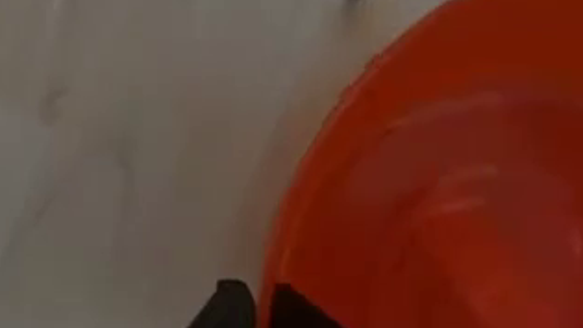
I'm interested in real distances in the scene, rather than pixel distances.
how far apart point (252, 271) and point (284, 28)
About 2.1 inches
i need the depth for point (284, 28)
About 5.1 inches
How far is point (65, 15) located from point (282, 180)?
About 2.3 inches
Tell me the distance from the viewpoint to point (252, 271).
About 5.2 inches
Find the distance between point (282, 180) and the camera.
About 5.2 inches
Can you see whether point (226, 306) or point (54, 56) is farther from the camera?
Point (54, 56)
